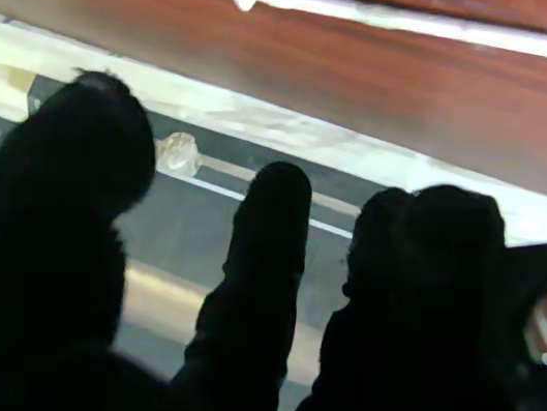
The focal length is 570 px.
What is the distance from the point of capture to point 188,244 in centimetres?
51.4

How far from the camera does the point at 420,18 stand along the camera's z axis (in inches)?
7.68

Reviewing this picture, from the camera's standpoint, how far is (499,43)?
0.19m

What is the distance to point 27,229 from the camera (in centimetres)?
6.9

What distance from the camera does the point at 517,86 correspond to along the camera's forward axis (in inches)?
8.81

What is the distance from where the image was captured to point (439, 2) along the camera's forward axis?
0.18 meters
